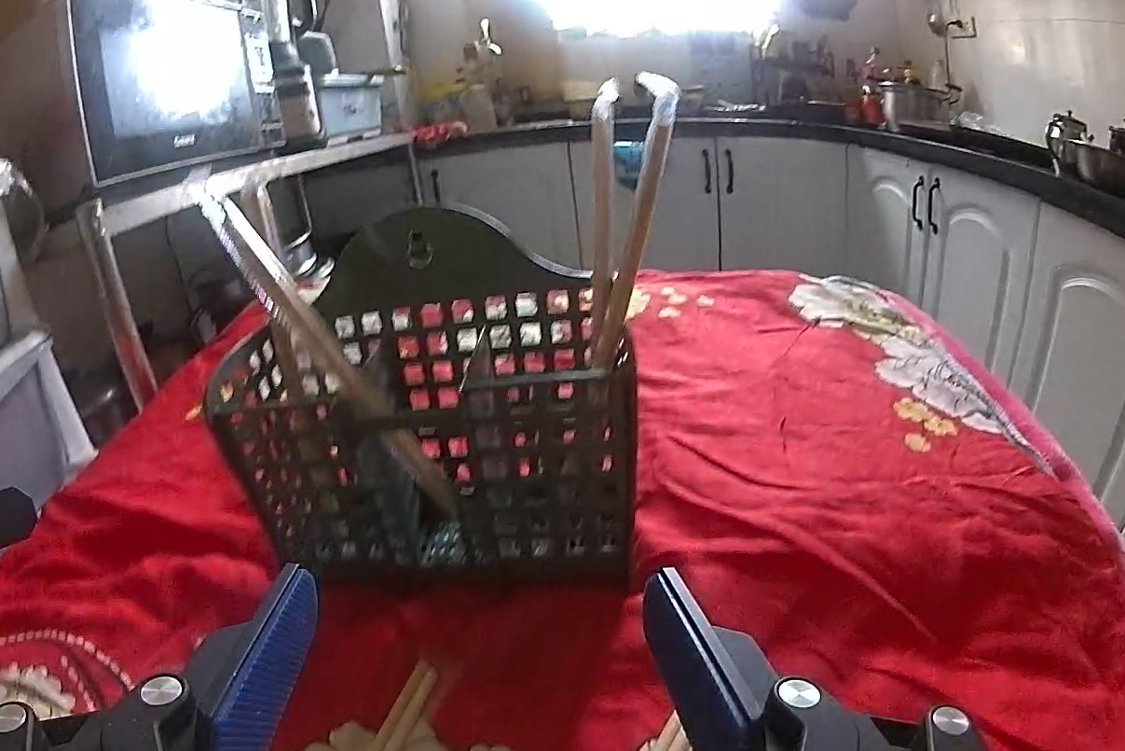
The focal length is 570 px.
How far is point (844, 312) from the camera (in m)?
0.449
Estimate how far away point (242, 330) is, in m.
0.595
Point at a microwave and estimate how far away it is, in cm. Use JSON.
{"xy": [103, 91], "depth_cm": 45.6}
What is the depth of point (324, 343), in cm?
21.6
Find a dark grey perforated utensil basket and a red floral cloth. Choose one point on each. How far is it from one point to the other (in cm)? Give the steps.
Dark grey perforated utensil basket: pixel (466, 326), depth ≈ 26.7 cm
Red floral cloth: pixel (849, 495), depth ≈ 24.6 cm
Difference in the image plane ≈ 21.0 cm
Depth difference = 26.7 − 24.6 = 2.1 cm
Total distance = √(difference in the image plane² + depth difference²) = √(21.0² + 2.1²) = 21.1 cm
